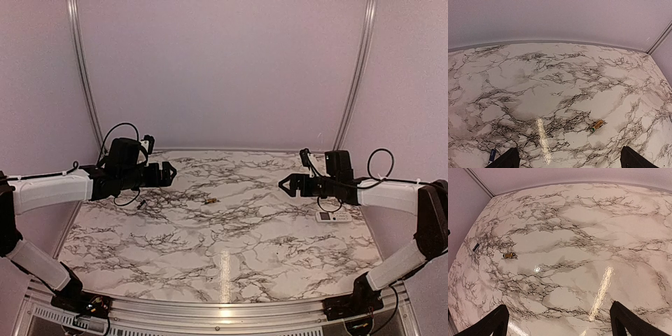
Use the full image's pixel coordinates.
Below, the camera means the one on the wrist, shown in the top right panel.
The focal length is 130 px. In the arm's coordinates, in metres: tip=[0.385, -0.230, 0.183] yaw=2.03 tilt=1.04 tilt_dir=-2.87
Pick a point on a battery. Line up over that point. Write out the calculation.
Battery: at (596, 125)
Where the gripper would land: (545, 161)
Gap right in the image: about 0.122 m
Gap up in the image: about 0.089 m
Image right, in the arm's axes = (cos(yaw), sin(yaw)) = (cos(2.03), sin(2.03)) = (-0.443, 0.896)
Image up, in the arm's axes = (-sin(yaw), cos(yaw)) = (-0.896, -0.443)
Move = gap right * image right + gap up * image up = 0.122 * (-0.443, 0.896) + 0.089 * (-0.896, -0.443) = (-0.134, 0.070) m
Target = tip + move = (0.385, -0.230) + (-0.134, 0.070) = (0.251, -0.160) m
Distance to move = sqrt((-0.134)^2 + 0.070^2) = 0.151 m
Lined up before the move (within 0.02 m)? 0.151 >= 0.02, so no
